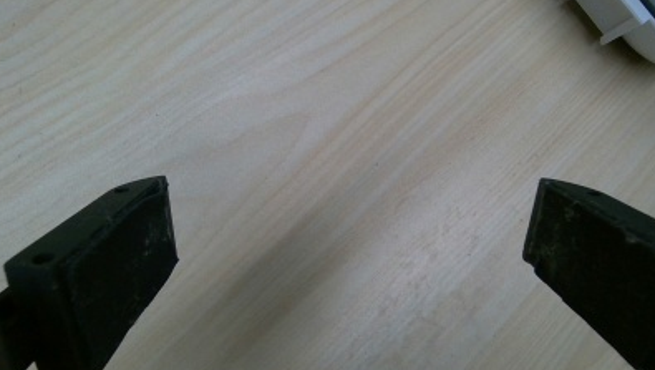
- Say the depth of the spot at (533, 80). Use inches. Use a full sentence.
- From where the picture was taken, the spot at (533, 80) is about 8 in away.
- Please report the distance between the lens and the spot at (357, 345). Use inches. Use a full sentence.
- The spot at (357, 345) is at a depth of 6 in.
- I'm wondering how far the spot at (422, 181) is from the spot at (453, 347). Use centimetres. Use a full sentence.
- The Euclidean distance from the spot at (453, 347) to the spot at (422, 181) measures 8 cm.
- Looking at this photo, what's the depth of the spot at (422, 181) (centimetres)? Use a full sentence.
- The camera is separated from the spot at (422, 181) by 17 cm.
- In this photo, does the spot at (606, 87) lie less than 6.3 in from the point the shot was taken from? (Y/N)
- N
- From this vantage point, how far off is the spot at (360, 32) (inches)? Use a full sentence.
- The spot at (360, 32) lies at roughly 7 in from the camera.
